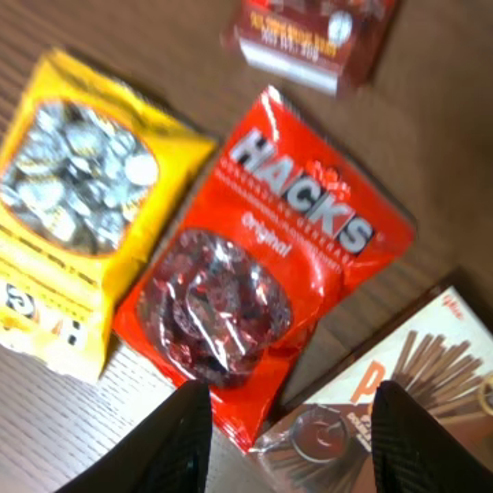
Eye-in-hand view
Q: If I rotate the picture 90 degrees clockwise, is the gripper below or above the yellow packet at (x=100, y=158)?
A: below
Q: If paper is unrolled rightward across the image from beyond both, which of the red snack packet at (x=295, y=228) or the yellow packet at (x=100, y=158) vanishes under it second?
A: the red snack packet
